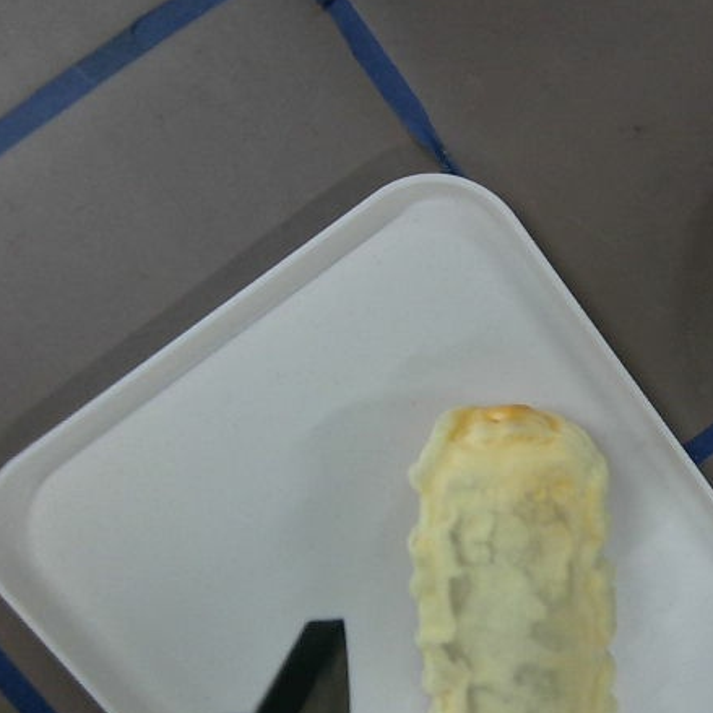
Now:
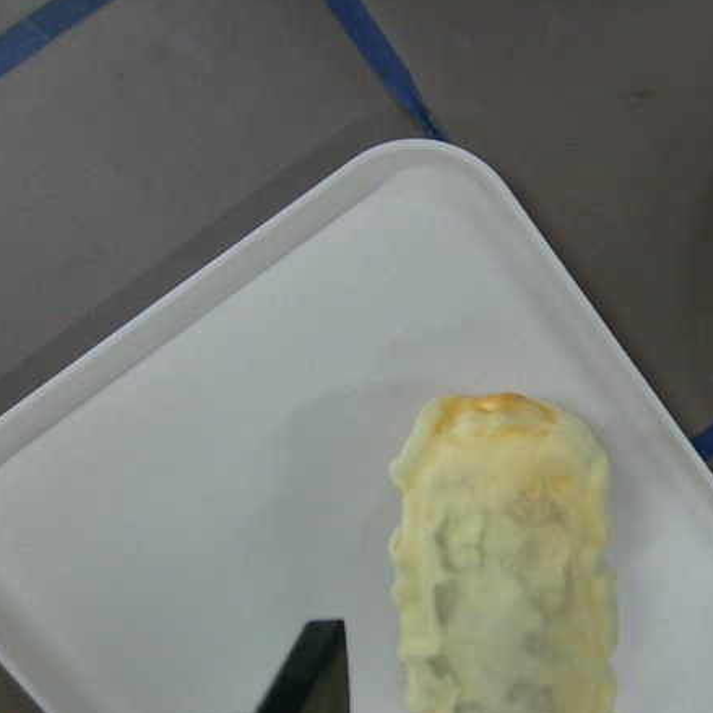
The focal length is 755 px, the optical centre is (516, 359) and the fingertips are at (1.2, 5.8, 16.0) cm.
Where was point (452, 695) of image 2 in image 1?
[465, 678]
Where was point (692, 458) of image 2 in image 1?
[685, 463]
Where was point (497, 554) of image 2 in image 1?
[505, 550]
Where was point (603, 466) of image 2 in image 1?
[602, 471]
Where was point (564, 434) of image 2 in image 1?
[566, 441]
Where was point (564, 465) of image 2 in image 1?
[566, 470]
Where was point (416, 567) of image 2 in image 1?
[432, 562]
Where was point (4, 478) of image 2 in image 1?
[56, 484]
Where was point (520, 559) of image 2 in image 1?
[527, 555]
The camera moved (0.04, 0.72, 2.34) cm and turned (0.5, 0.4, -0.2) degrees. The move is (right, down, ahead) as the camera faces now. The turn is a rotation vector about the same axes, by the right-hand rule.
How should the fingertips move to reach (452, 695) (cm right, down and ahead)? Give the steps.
Same point in image 1: (465, 678)
Lens distortion: small
Without the rotation = (465, 678) rotated by (-0.5, -0.4, 0.2) degrees = (458, 686)
Disparity in y = 686 - 695 = -9 px, too small to triangulate
Estimated depth ≈ 22.4 cm
Right of the camera = (x - centre x) × depth / focal length = (452 - 516) × 22.4 / 755 = -1.9 cm
Down from the camera = (y - centre y) × depth / focal length = (695 - 359) × 22.4 / 755 = 10.0 cm
From the fingertips = (right, down, depth) - fingertips = (-1.9, 10.0, 22.4) - (1.2, 5.8, 16.0) = (-3.1, 4.2, 6.4) cm
Between the fingers? no
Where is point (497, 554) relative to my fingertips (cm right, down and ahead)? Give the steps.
Same point in image 1: (505, 550)
Lens distortion: small
Without the rotation = (505, 550) rotated by (-0.5, -0.4, 0.2) degrees = (499, 557)
Disparity in y = 557 - 554 = 3 px, too small to triangulate
Estimated depth ≈ 22.1 cm
Right of the camera = (x - centre x) × depth / focal length = (497 - 516) × 22.1 / 755 = -0.6 cm
Down from the camera = (y - centre y) × depth / focal length = (554 - 359) × 22.1 / 755 = 5.7 cm
From the fingertips = (right, down, depth) - fingertips = (-0.6, 5.7, 22.1) - (1.2, 5.8, 16.0) = (-1.8, -0.1, 6.1) cm
Between the fingers? no
